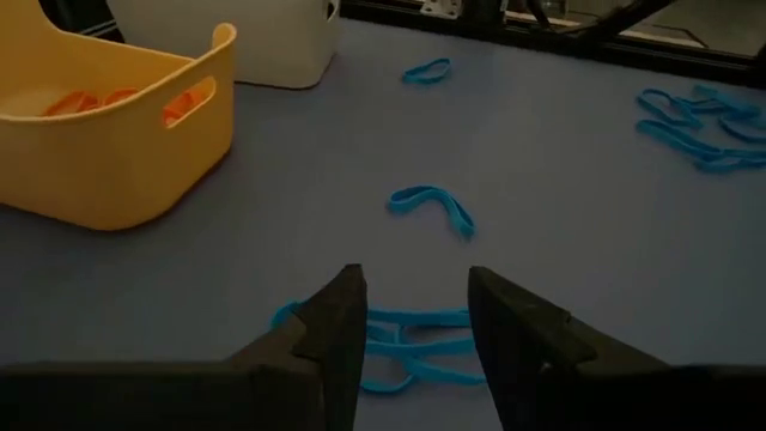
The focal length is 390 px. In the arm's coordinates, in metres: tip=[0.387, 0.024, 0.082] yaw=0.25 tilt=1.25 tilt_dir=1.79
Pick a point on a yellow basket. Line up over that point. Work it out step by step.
Yellow basket: at (99, 165)
Spot straight below the gripper: (388, 417)
Offset right in the picture: about -0.140 m
Offset up in the picture: about 0.078 m
Picture right, in the arm's axes = (cos(yaw), sin(yaw)) = (cos(0.25), sin(0.25)) = (0.969, 0.247)
Picture up, in the arm's axes = (-sin(yaw), cos(yaw)) = (-0.247, 0.969)
Move = offset right * picture right + offset up * picture up = -0.140 * (0.969, 0.247) + 0.078 * (-0.247, 0.969) = (-0.155, 0.041) m
Goal = tip + move = (0.387, 0.024) + (-0.155, 0.041) = (0.232, 0.065) m
Distance to move = sqrt((-0.155)^2 + 0.041^2) = 0.160 m
Lined up before the move (within 0.02 m)? 0.160 >= 0.02, so no
